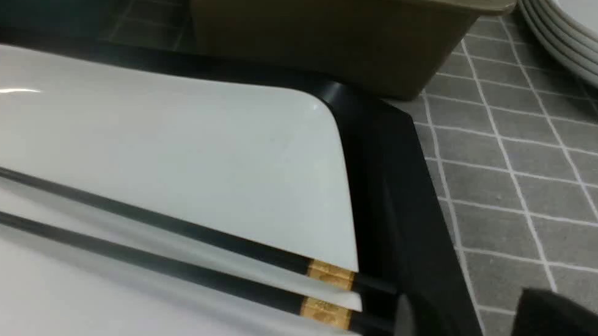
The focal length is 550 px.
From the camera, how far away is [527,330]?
0.109 m

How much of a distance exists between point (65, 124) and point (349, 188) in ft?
0.549

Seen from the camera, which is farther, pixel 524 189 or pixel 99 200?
pixel 524 189

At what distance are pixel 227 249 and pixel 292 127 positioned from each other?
10.5 centimetres

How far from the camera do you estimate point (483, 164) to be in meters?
0.372

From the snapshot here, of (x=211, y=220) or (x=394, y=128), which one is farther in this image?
(x=394, y=128)

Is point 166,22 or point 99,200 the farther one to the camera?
point 166,22

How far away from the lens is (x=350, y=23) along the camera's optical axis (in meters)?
0.360

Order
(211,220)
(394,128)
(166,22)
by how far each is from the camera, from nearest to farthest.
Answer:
(211,220) → (394,128) → (166,22)

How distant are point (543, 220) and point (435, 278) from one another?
0.121m

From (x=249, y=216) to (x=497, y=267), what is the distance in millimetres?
136

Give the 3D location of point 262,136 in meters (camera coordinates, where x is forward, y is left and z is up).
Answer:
(0.336, 0.022, 0.019)

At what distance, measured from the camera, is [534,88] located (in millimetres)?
461

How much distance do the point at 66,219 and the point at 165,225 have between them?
0.047 meters

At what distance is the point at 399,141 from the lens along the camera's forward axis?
32.7cm

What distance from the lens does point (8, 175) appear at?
27.5cm

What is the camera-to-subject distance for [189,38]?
42.7 centimetres

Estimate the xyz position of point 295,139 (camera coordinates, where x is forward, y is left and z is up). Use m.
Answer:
(0.337, 0.002, 0.017)

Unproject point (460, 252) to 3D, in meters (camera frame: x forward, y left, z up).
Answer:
(0.307, -0.089, -0.046)

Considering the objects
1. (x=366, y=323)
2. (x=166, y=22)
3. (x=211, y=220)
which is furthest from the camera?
(x=166, y=22)

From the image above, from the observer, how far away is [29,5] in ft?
1.240

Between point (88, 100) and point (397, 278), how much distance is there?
0.683 feet

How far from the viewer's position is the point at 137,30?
42.4 cm
